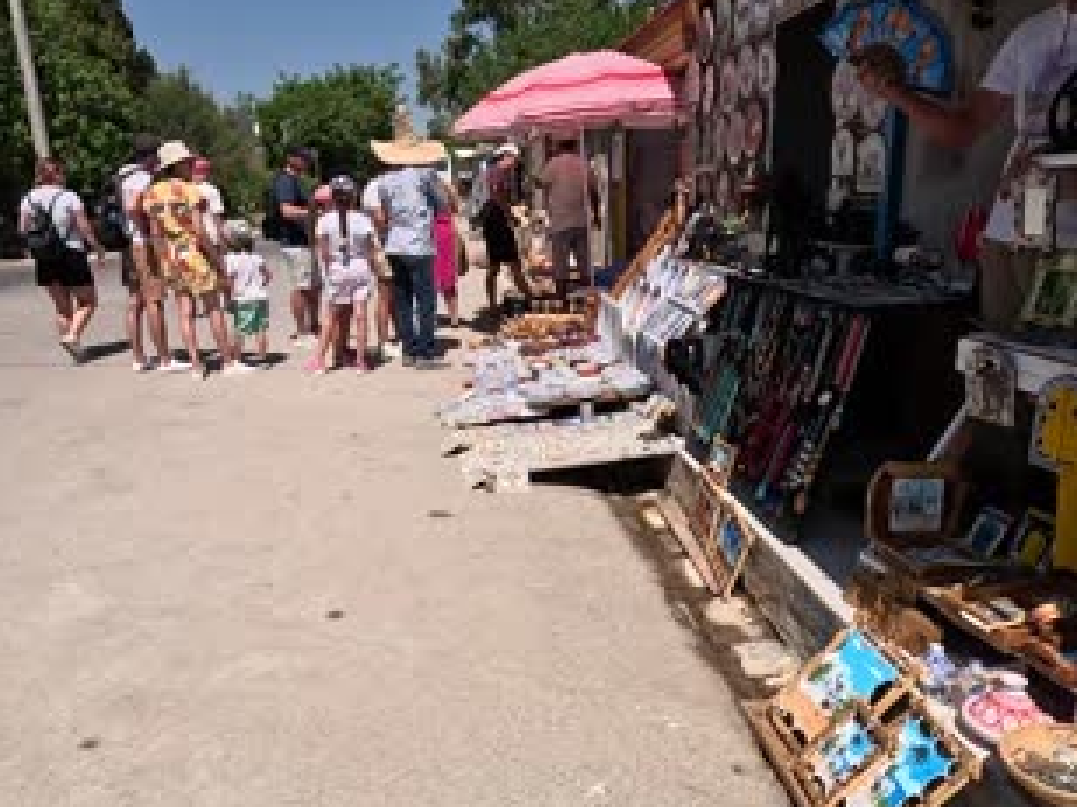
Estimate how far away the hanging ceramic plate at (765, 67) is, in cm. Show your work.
Edge pixels: (766, 41), (766, 95)
Physical size ~ 35.6 cm
Size in pixels = 95 - 41 = 54 px
Focal length ~ 940 px
Distance = focal length * physical size / size in pixels = 940 * 35.6 / 54 = 619.7 cm
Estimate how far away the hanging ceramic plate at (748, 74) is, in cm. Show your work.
Edge pixels: (748, 43), (748, 99)
Physical size ~ 38.5 cm
Size in pixels = 99 - 43 = 56 px
Distance = focal length * physical size / size in pixels = 940 * 38.5 / 56 = 646.2 cm
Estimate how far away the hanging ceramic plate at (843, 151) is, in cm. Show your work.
Edge pixels: (845, 126), (841, 176)
Physical size ~ 27.8 cm
Size in pixels = sqrt((845 - 841)**2 + (176 - 126)**2) = 50 px
Distance = focal length * physical size / size in pixels = 940 * 27.8 / 50 = 522.6 cm
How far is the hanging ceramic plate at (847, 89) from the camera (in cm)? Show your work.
Edge pixels: (844, 61), (844, 124)
Physical size ~ 34.5 cm
Size in pixels = 124 - 61 = 63 px
Distance = focal length * physical size / size in pixels = 940 * 34.5 / 63 = 514.8 cm
